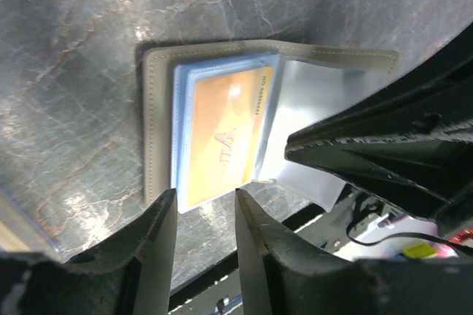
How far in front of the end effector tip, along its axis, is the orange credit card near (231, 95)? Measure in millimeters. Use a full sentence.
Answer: The along-axis distance from the fingertips to the orange credit card near (231, 95) works out to 53 mm.
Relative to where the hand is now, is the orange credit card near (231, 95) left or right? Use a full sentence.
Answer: From the hand's current position, the orange credit card near (231, 95) is to the right.
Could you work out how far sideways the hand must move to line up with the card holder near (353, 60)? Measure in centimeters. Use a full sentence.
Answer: The TCP must translate sideways to align with the card holder near (353, 60), by 9.5 cm right.
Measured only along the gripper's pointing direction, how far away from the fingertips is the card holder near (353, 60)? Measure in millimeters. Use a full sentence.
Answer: In the pointing direction, the distance still to close between the jaws and the card holder near (353, 60) is 95 mm.
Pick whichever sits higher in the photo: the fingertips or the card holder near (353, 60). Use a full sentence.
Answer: The card holder near (353, 60) is higher in the photo.
